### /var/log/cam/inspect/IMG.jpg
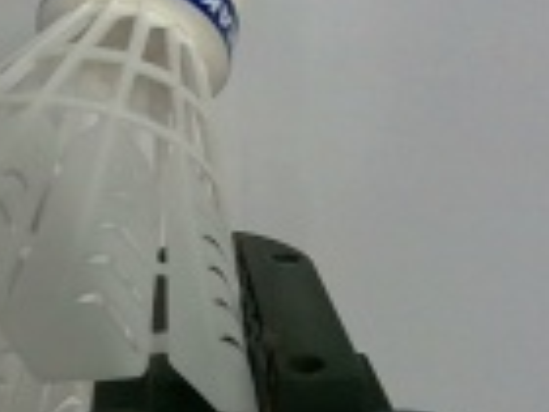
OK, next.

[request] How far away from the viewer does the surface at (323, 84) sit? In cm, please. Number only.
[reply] 18.4
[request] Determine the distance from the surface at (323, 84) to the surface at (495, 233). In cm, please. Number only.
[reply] 4.9
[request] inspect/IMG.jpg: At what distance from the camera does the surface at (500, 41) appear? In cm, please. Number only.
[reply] 19.6
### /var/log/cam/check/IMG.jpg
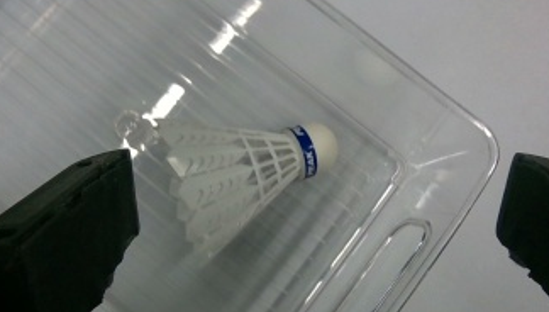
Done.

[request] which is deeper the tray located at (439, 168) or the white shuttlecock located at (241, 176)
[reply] tray
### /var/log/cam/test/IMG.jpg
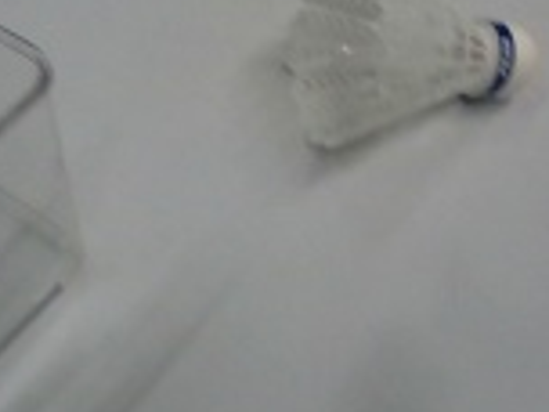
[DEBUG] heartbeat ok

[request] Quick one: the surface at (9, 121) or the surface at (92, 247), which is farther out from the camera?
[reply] surface at (92, 247)
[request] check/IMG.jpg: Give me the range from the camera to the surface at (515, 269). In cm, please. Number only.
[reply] 19.2
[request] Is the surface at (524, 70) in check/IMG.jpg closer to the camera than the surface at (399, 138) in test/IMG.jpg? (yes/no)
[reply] yes
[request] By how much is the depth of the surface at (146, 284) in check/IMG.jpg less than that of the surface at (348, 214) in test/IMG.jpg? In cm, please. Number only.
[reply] 6.3
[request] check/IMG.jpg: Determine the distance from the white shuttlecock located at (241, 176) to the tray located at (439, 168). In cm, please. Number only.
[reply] 11.1
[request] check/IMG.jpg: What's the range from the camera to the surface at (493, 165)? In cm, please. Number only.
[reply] 19.7
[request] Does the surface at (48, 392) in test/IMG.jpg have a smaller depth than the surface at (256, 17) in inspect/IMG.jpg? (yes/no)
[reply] no
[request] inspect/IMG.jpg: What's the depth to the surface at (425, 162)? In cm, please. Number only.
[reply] 18.9
